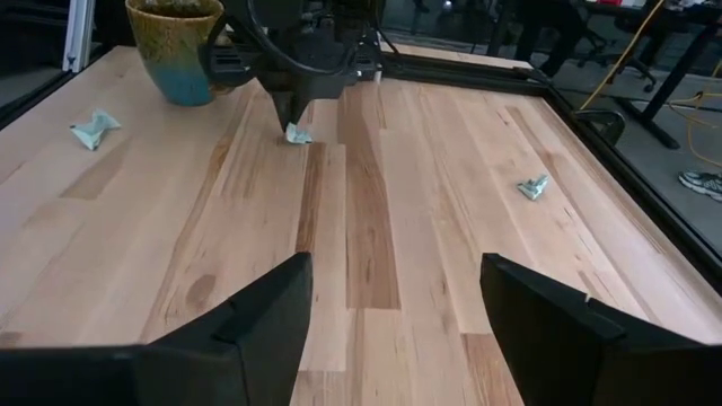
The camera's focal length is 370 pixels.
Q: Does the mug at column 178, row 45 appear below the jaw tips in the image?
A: no
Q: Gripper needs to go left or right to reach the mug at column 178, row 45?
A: left
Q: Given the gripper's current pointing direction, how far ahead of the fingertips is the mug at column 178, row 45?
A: ~33.3 cm
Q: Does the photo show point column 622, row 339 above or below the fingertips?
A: below
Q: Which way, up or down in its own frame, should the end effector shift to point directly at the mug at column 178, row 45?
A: up
